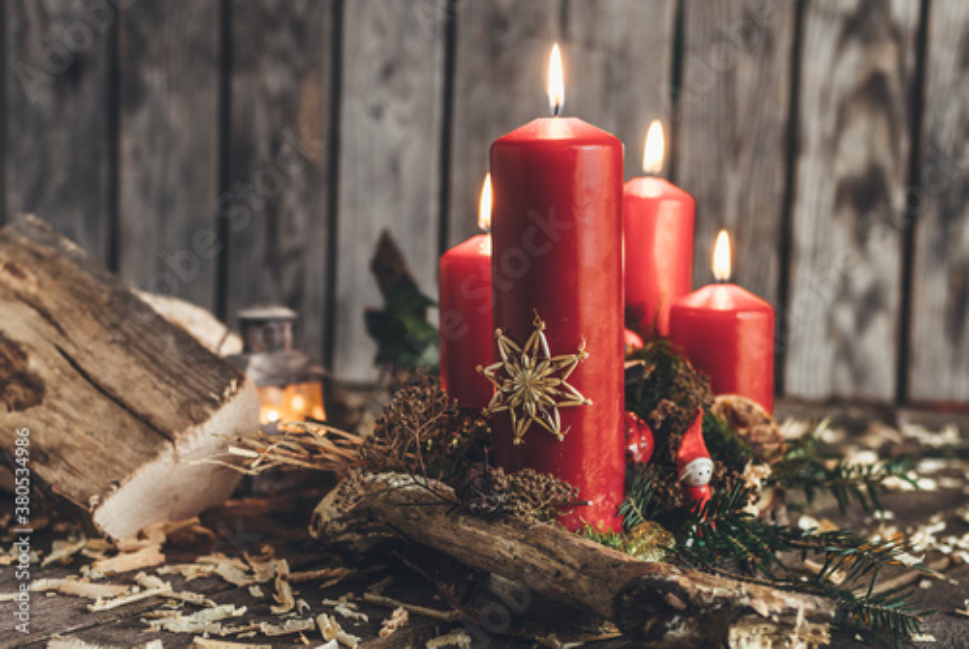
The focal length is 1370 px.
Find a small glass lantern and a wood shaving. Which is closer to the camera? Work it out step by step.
Small glass lantern: pixel (280, 367), depth ≈ 82.3 cm
Wood shaving: pixel (196, 620), depth ≈ 62.7 cm
Comparison: 62.7 < 82.3
Closer: wood shaving
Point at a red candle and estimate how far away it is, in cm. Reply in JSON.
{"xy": [559, 307], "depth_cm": 62.3}
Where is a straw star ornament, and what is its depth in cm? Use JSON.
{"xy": [533, 382], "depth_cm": 62.4}
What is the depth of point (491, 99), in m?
1.128
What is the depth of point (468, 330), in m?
0.691
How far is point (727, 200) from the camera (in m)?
1.128
